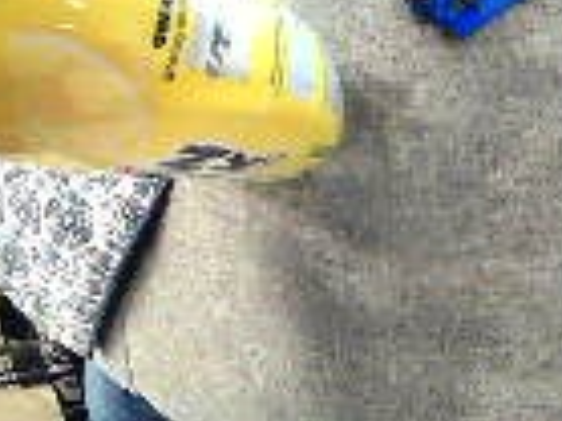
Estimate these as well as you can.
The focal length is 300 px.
**Question:** Tell me the distance from the viewpoint to the spot at (555, 184). Roughly is fine. Don't use digits.
**Answer:** Three inches

**Question:** Tell me the distance from the viewpoint to the spot at (147, 370). Roughly is fine. Don't use digits.
**Answer:** Nine inches

**Question:** Tell me the distance from the viewpoint to the spot at (171, 196). Roughly is fine. Don't use digits.
**Answer:** Seven inches

**Question:** Tell me the distance from the viewpoint to the spot at (406, 139). Roughly is fine. Don't use digits.
**Answer:** Four inches

**Question:** Tell me the distance from the viewpoint to the spot at (333, 91). Roughly is fine. Don't use digits.
**Answer:** Three inches

**Question:** Tell me the distance from the viewpoint to the spot at (523, 346). Roughly is fine. Don't use digits.
**Answer:** Three inches

**Question:** how about the spot at (442, 155), is it farther than 5 inches from the camera
Return a boolean.
**Answer:** False

